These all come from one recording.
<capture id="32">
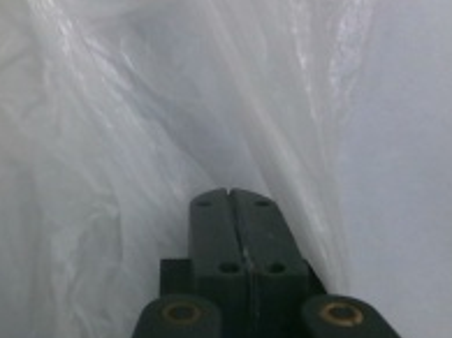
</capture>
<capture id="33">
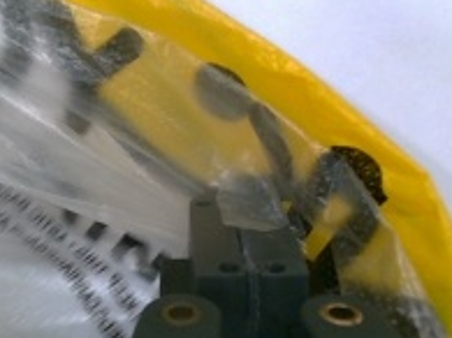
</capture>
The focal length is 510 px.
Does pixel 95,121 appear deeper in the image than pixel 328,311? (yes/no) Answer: yes
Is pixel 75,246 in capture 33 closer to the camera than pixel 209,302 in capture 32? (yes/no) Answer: no
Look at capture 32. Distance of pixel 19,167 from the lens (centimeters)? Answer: approx. 11.1 centimetres
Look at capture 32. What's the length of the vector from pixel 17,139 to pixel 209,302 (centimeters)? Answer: approx. 6.5 centimetres
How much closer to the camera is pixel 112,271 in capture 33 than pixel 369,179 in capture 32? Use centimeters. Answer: 3.9 centimetres
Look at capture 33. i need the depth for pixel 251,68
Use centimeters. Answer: approx. 10.5 centimetres
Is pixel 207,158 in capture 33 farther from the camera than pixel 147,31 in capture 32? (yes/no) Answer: no
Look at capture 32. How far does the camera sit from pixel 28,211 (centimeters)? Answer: approx. 11.1 centimetres
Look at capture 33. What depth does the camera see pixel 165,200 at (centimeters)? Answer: approx. 10.7 centimetres
